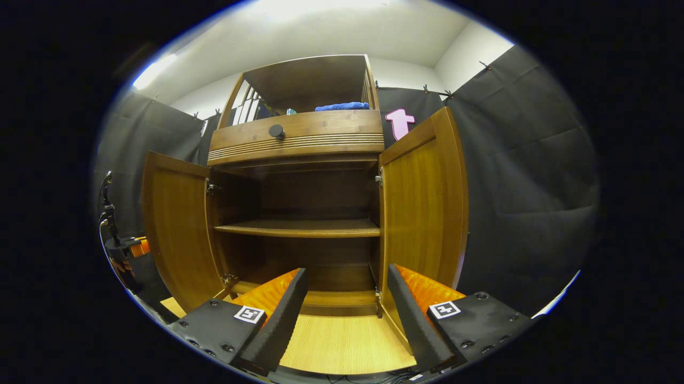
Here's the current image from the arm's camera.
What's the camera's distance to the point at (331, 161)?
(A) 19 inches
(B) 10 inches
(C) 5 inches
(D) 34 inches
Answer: A
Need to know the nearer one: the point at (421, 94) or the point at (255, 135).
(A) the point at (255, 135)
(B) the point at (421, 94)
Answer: A
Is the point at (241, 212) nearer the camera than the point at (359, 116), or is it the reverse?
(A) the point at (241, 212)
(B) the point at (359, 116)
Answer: B
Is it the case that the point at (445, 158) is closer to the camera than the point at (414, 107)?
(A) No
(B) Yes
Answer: B
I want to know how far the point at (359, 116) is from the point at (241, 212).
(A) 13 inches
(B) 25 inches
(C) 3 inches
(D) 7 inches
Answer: B
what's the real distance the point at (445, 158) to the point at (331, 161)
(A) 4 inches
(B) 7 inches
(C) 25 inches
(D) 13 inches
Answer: D
